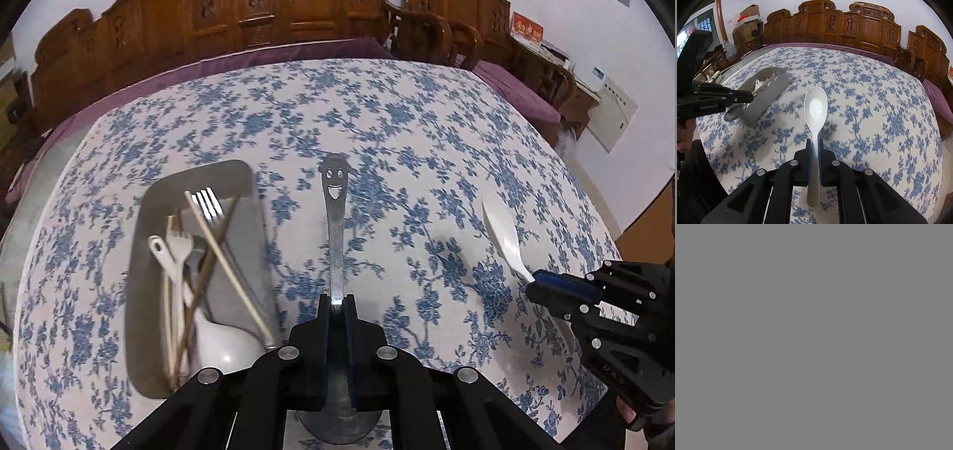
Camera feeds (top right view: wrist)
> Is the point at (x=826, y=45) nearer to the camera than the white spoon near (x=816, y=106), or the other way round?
The white spoon near (x=816, y=106).
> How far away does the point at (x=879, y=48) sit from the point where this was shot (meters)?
Approximately 0.824 m.
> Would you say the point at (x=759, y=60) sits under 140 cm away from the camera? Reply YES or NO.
YES.
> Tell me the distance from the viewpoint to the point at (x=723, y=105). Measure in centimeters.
Approximately 9.6 cm.
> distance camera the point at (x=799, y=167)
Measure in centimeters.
Approximately 7.7 cm.
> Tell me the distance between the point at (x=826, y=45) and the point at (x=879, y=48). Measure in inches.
Approximately 23.5 in.
